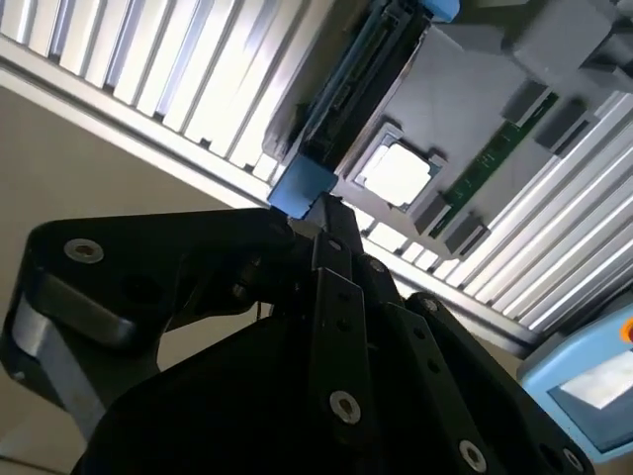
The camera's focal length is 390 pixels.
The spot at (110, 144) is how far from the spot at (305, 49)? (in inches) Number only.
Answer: 7.0
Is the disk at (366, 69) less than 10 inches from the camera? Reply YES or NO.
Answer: YES.
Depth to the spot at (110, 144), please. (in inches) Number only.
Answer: 12.7
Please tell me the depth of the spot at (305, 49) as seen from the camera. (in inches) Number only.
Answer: 11.1
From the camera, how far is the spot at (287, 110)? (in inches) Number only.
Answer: 11.7
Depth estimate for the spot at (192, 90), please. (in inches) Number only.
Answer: 11.8
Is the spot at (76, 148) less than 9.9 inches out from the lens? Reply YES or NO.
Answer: NO.
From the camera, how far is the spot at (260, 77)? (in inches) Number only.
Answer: 11.5
